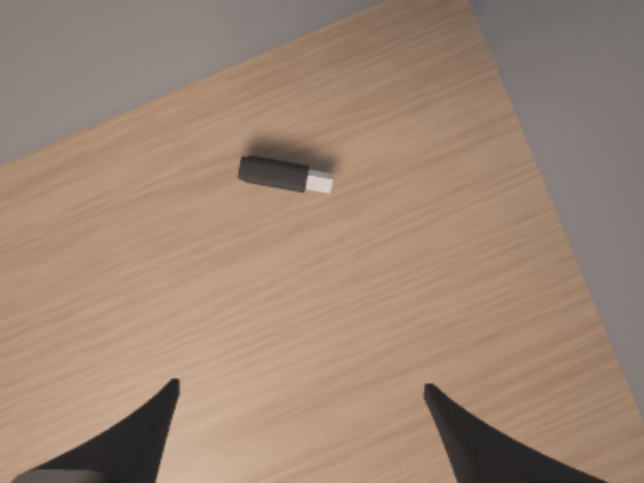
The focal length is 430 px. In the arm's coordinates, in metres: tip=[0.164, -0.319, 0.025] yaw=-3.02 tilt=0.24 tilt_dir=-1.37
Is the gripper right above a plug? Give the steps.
Plug: at (283, 174)
Spot straight below the gripper: (293, 293)
Offset right in the picture ≈ -0.007 m
Offset up in the picture ≈ 0.072 m
Picture right, in the arm's axes = (cos(yaw), sin(yaw)) = (cos(-3.02), sin(-3.02)) = (-0.993, -0.121)
Picture up, in the arm's axes = (-sin(yaw), cos(yaw)) = (0.121, -0.993)
Move = offset right * picture right + offset up * picture up = -0.007 * (-0.993, -0.121) + 0.072 * (0.121, -0.993) = (0.016, -0.071) m
Target = tip + move = (0.164, -0.319) + (0.016, -0.071) = (0.180, -0.390) m
Distance to move = sqrt(0.016^2 + (-0.071)^2) = 0.073 m
Lined up (within 0.02 m)? 0.073 >= 0.02, so no
